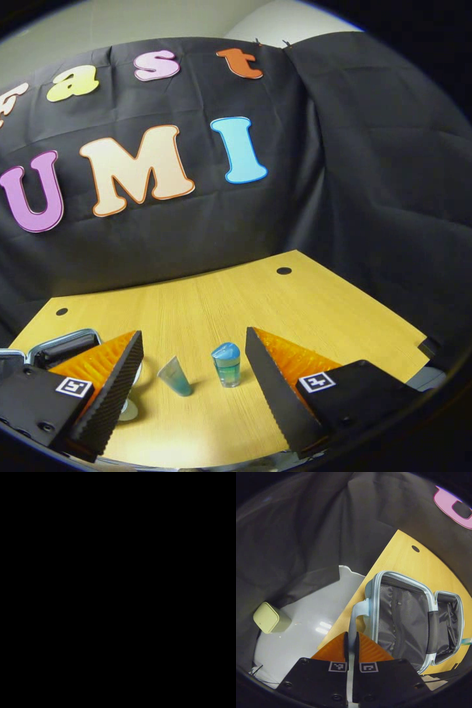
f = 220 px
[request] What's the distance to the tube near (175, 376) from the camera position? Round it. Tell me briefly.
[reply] Somewhere near 26 centimeters.
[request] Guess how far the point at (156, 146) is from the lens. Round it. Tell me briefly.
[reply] Close to 64 centimeters.
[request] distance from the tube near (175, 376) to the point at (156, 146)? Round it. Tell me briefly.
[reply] roughly 75 centimeters
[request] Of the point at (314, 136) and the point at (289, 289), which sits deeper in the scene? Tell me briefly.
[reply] The point at (314, 136) is more distant.
